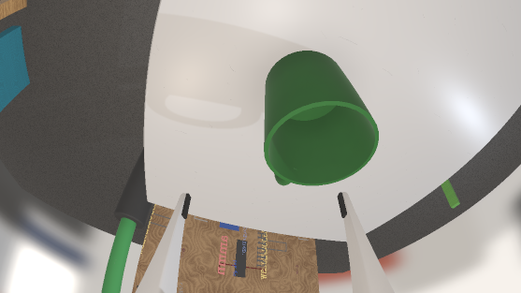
<question>The mug at (317,130): still ahead of the fingertips after they advance 4.5 centimeters in the direction they face? True or false?</question>
<answer>true</answer>
<question>Tell me how much farther the gripper must advance to line up with pixel (150,132). Report lengths in cm.</question>
<answer>It's 12.0 centimeters.</answer>
<question>How far should the hand move laterally to line up with the mug at (317,130)? Report lengths in cm.</question>
<answer>5.6 centimeters to the right, roughly.</answer>
<question>In which lateral direction, left or right, does pixel (150,132) sit relative to the gripper?</question>
<answer>Going by the photo, left.</answer>
<question>Pixel (248,200) — how far ahead of the fingertips along the approach axis? Report lengths in cm.</question>
<answer>11.7 centimeters more.</answer>
<question>Sideways move to line up with pixel (248,200), please. Report lengths in cm.</question>
<answer>Approximately 2.6 centimeters to the left.</answer>
